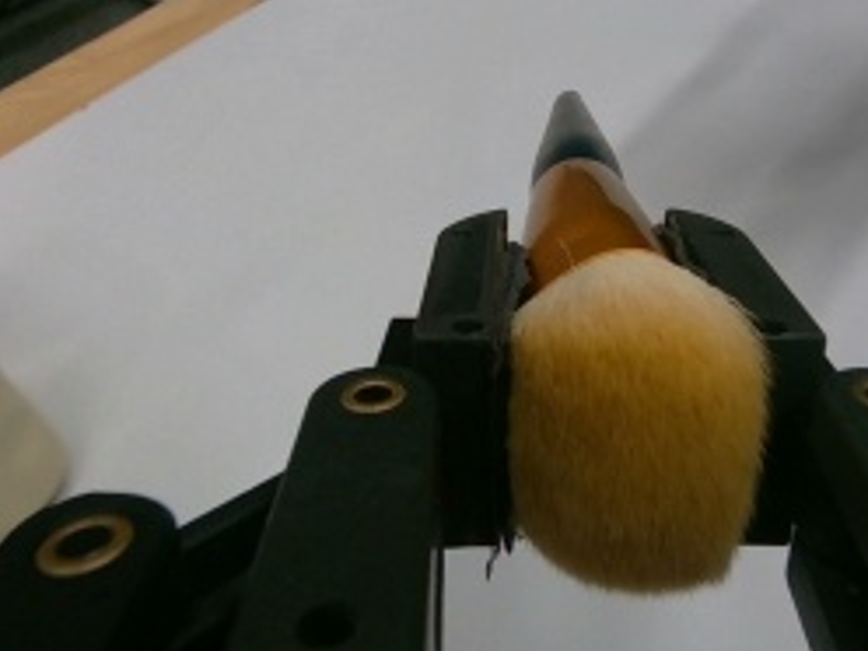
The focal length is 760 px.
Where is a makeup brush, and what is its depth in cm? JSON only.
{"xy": [642, 376], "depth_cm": 7.1}
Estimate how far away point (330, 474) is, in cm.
6.3
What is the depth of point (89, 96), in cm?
44.2
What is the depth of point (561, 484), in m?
0.073
